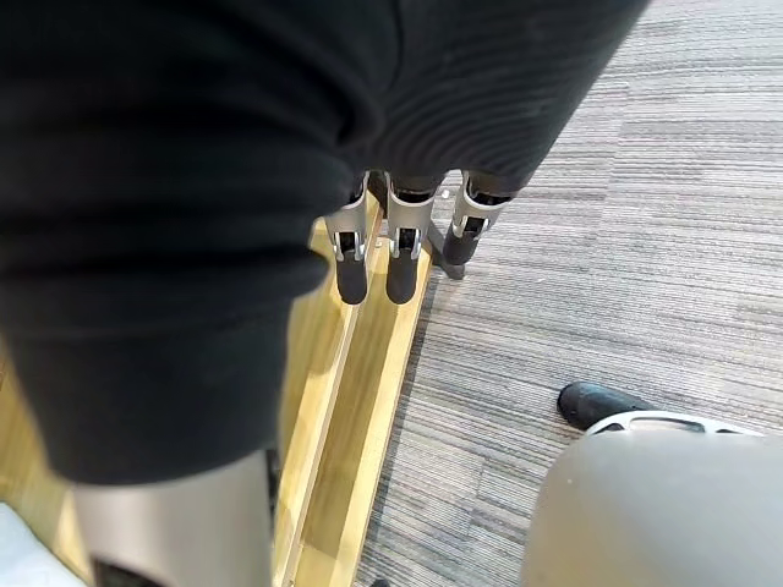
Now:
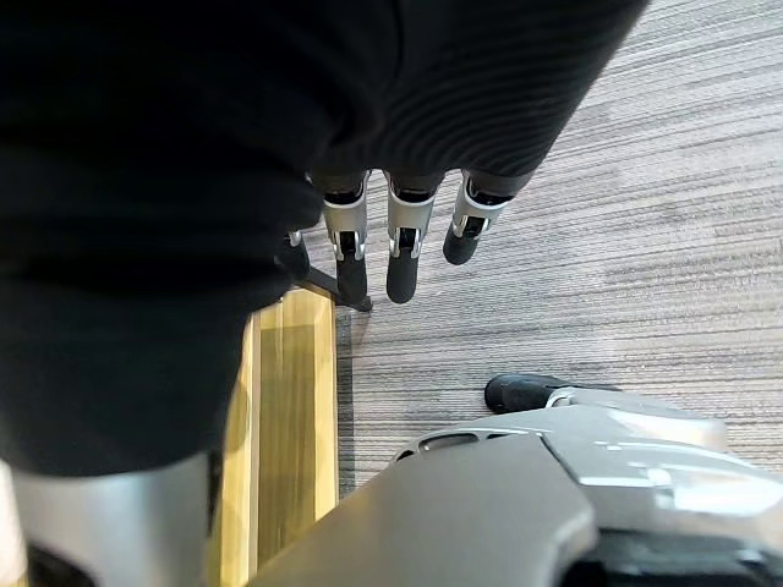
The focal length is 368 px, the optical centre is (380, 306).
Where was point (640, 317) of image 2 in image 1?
[761, 364]
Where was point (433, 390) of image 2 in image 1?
[504, 376]
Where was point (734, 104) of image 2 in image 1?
out of view
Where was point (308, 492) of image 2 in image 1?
[360, 433]
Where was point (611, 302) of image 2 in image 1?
[732, 339]
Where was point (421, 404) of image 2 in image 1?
[487, 386]
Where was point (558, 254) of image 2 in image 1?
[689, 273]
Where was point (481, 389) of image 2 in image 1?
[556, 390]
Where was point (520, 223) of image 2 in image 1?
[654, 229]
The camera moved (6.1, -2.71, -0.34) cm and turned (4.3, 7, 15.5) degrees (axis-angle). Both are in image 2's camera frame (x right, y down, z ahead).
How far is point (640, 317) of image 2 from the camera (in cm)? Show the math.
Match in image 1: (761, 364)
Lens distortion: too large to triangulate
Estimated depth ≈ 46.7 cm
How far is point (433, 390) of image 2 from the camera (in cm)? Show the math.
Match in image 1: (504, 376)
Lens distortion: small
With the camera's turn undone = (504, 376) rotated by (-4.3, -7, -15.5) degrees = (475, 373)
Disparity in x = 475 - 433 = 42 px
Pixels from centre = 475 - 380 = 95 px
Depth = (focal length · move right - pixels from centre · move ahead) / disparity = (368 · 6.1 - 95 · (-0.34)) / 42 = (2244.8 - (-32.3)) / 42 = 2277.1 / 42 = 54.2 cm
